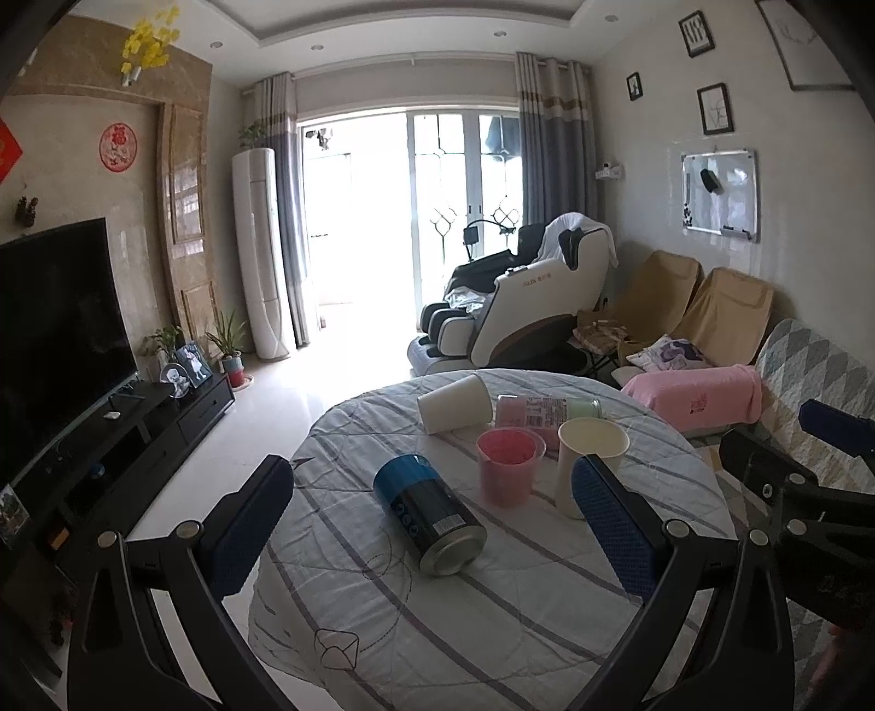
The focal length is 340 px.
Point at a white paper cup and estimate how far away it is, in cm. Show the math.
Position in the image: (463, 403)
Endpoints: (419, 411), (489, 396)
Span in pixels = √((489 - 419)² + (411 - 396)²) = 72 px
Real span ≈ 9.2 cm
Distance = focal length · real span / span in pixels = 340 · 9.2 / 72 = 43.4 cm
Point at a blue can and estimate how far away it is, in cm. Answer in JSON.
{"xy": [444, 536], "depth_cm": 23.0}
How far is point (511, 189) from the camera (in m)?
2.607
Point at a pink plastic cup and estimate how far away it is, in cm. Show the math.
Position in the image: (508, 453)
Endpoints: (479, 470), (539, 464)
Span in pixels = √((539 - 479)² + (470 - 464)²) = 60 px
Real span ≈ 5.7 cm
Distance = focal length · real span / span in pixels = 340 · 5.7 / 60 = 32.3 cm
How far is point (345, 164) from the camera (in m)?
2.766
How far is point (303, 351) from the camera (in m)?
2.680
